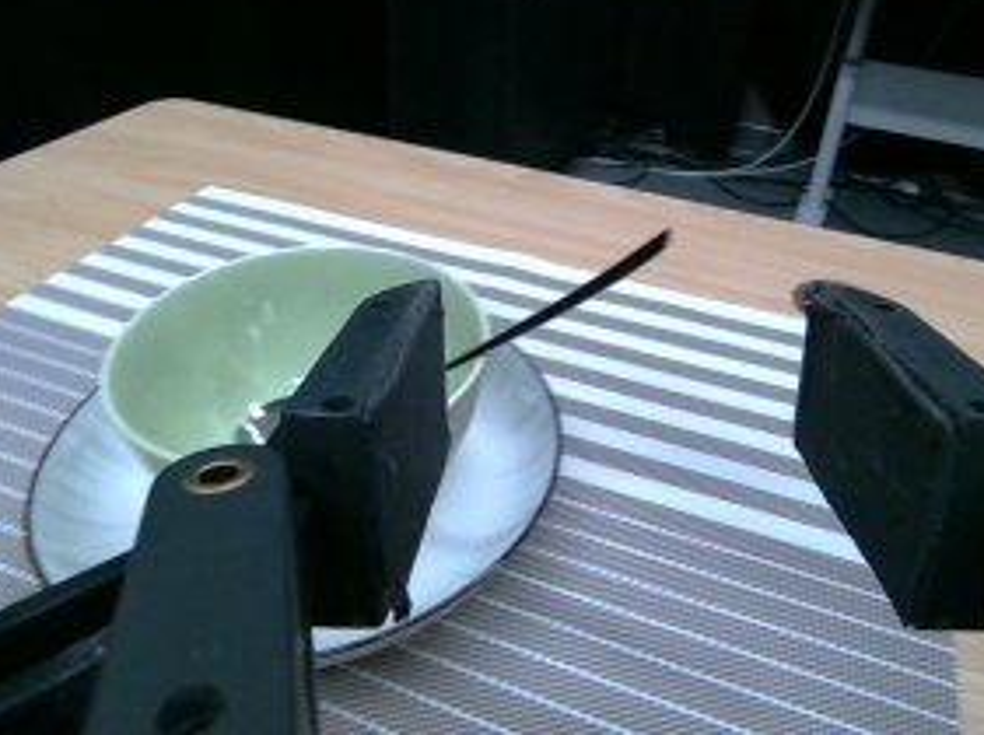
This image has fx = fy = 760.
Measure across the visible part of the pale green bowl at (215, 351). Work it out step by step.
Actual size ≈ 11.8 cm
Edge pixels: (103, 401), (439, 270)
Size in the image = √((439 − 103)² + (401 − 270)²) = 361 px
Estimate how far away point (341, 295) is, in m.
0.30
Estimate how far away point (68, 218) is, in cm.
45.7
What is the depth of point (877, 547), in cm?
8.4
